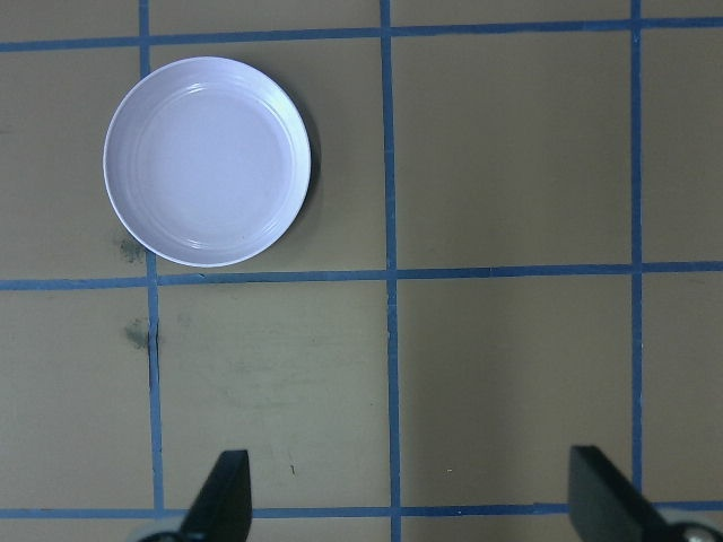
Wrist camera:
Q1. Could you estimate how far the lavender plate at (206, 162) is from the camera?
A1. 516 mm

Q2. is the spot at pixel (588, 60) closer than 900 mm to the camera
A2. yes

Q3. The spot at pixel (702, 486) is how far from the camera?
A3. 514 mm

